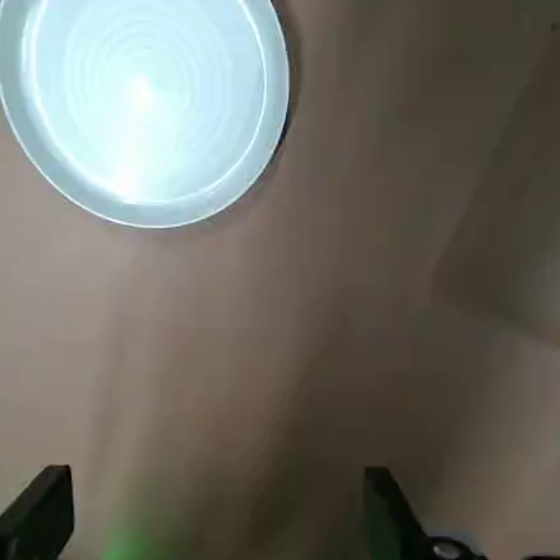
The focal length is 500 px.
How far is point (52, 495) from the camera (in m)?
0.13
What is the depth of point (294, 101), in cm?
32.8
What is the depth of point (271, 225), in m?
0.37
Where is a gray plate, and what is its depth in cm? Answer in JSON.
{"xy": [143, 102], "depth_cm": 32.7}
